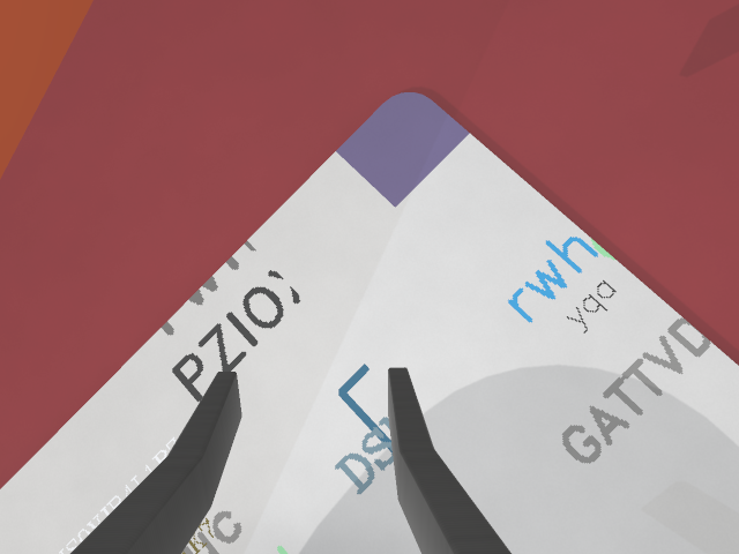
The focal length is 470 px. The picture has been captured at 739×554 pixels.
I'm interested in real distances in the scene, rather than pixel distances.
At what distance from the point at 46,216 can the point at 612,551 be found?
0.278 metres

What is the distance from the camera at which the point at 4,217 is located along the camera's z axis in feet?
0.744

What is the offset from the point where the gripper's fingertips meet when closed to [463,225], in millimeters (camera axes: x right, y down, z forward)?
(52, -49, 81)

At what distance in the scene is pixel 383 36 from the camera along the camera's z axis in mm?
211

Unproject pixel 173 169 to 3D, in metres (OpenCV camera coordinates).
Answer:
(-0.090, -0.050, 0.217)

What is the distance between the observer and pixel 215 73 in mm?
221

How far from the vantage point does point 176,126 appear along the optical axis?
0.220 meters

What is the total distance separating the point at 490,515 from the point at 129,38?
10.51 inches

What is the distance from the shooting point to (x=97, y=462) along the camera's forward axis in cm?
20.2

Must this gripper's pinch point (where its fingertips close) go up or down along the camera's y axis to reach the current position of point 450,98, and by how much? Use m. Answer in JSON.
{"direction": "up", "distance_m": 0.105}

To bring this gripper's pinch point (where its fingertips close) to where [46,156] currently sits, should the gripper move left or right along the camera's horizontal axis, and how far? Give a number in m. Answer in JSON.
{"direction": "left", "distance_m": 0.142}

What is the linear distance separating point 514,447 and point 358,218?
0.359ft

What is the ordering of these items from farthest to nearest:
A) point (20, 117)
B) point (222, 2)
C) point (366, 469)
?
1. point (20, 117)
2. point (222, 2)
3. point (366, 469)

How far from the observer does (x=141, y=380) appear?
20.4cm

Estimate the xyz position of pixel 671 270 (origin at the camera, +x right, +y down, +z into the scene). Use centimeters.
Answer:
(11.7, -0.2, 18.2)

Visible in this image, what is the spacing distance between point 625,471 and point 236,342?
0.159 metres

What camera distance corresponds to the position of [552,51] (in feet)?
0.656

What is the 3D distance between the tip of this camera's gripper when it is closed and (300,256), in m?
0.097

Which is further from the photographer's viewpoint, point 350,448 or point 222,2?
point 222,2

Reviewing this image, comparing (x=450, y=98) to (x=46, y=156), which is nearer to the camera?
(x=450, y=98)

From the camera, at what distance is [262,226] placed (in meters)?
0.205

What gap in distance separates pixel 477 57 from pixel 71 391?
232mm

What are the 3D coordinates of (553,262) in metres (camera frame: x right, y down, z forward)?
(0.073, -0.006, 0.187)

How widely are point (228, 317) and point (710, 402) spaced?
0.623 feet

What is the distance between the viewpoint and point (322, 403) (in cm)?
19.2

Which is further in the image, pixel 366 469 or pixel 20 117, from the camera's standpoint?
pixel 20 117

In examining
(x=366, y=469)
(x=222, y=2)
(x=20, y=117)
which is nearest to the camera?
(x=366, y=469)
